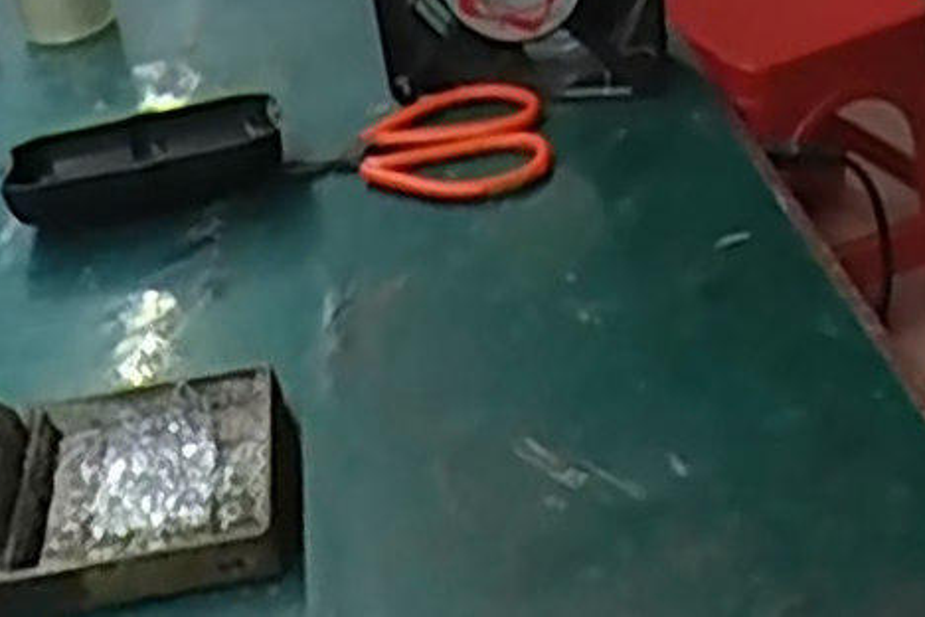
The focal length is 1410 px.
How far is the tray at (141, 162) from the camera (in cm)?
58.0
